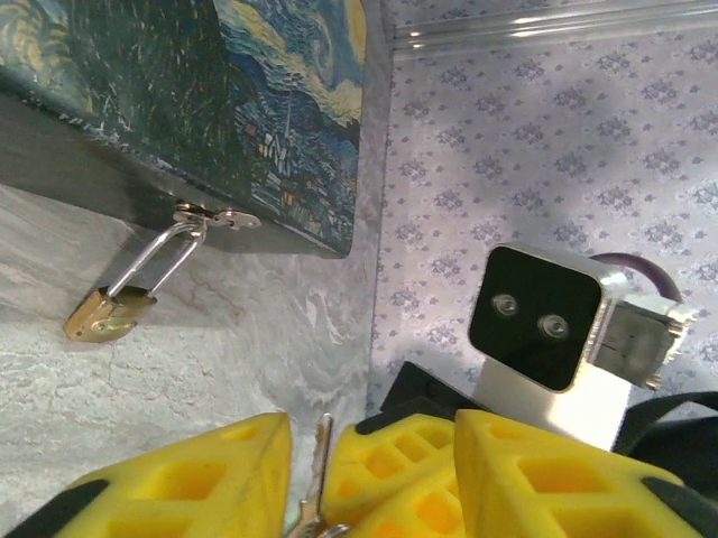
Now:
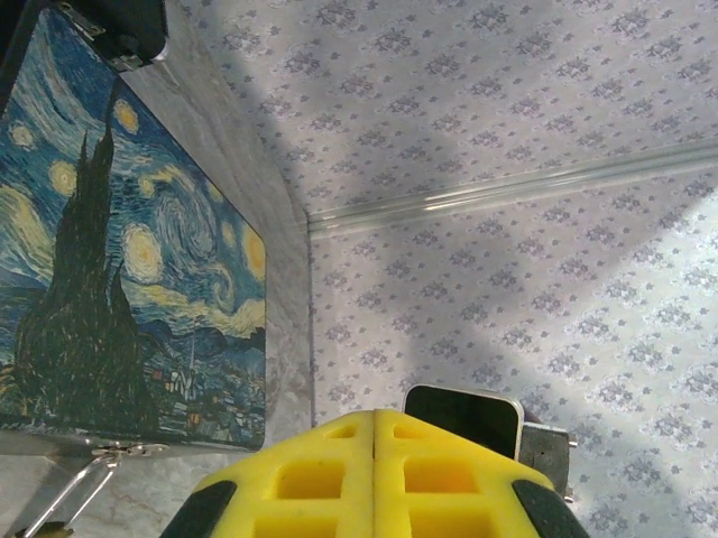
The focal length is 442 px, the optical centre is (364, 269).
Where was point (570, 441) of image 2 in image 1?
moved
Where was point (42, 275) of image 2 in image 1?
out of view
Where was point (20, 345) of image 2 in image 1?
[75, 4]
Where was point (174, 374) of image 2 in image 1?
[268, 137]
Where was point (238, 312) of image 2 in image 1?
[336, 89]
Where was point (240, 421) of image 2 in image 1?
[331, 220]
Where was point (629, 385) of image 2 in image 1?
out of view
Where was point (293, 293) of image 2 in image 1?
[373, 114]
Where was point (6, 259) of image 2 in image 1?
out of view
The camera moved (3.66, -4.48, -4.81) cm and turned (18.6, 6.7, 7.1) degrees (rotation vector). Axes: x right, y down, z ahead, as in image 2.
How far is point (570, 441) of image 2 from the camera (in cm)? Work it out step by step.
Match in image 1: it moved, so can't triangulate
Estimated depth ~ 16.1 cm
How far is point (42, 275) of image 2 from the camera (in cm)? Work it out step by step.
Match in image 1: out of view, so can't triangulate
Estimated depth ~ 16.5 cm
